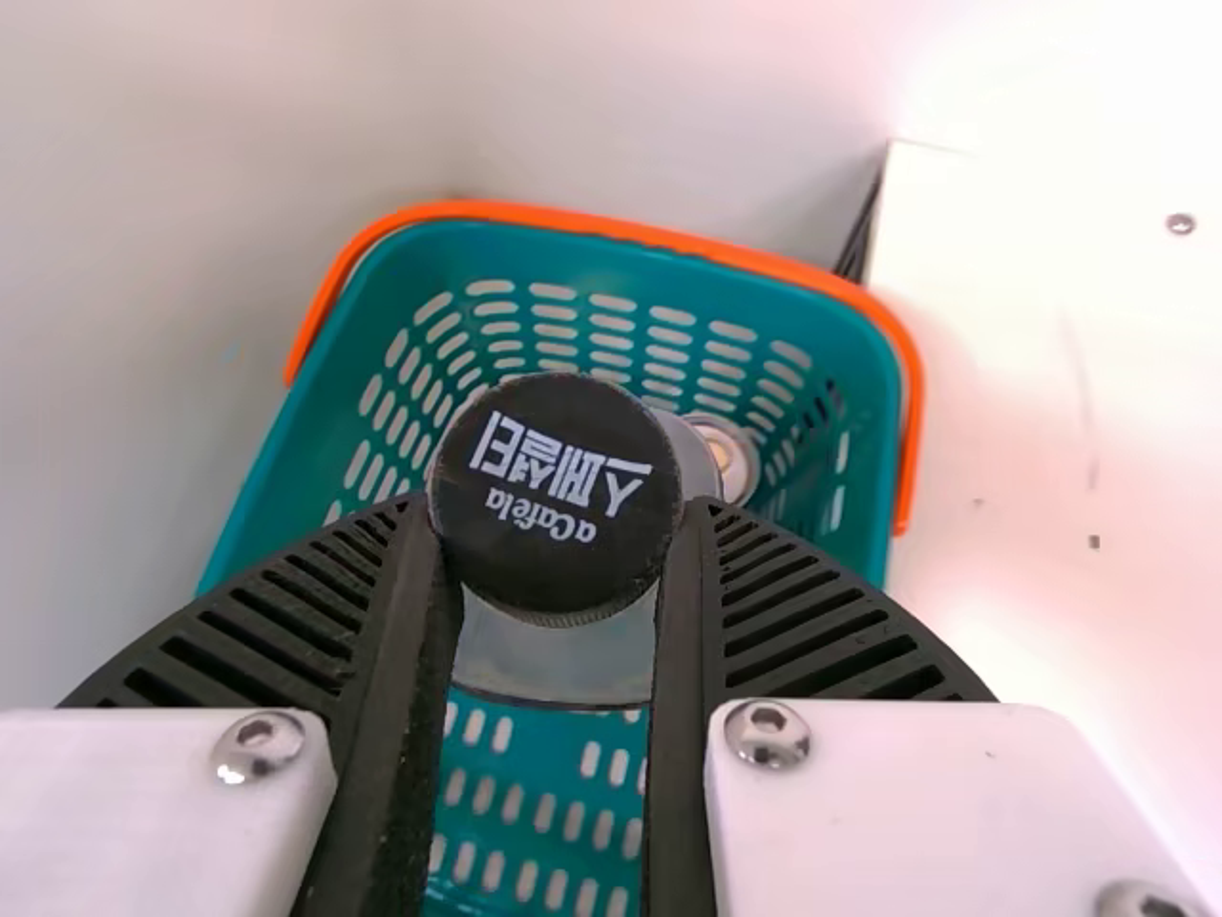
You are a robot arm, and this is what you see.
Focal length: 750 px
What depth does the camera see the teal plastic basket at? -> 17.5 inches
